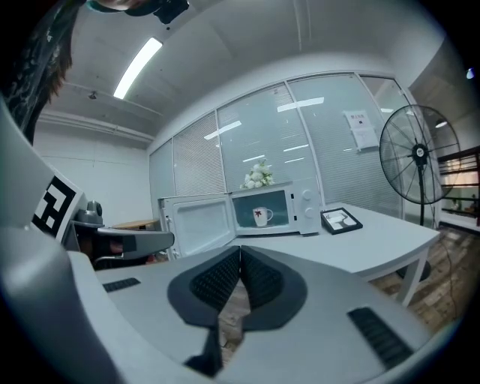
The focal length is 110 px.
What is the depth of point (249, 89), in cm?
130.0
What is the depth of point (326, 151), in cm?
97.0
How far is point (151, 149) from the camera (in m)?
2.37
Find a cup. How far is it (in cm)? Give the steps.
Position in the image: (262, 217)
Opposite edges: (263, 207), (263, 226)
Apparent span = 226 - 207 = 19 px
True span: about 10.1 cm
Depth = focal length * true span / apparent span = 110 * 10.1 / 19 = 58.5 cm
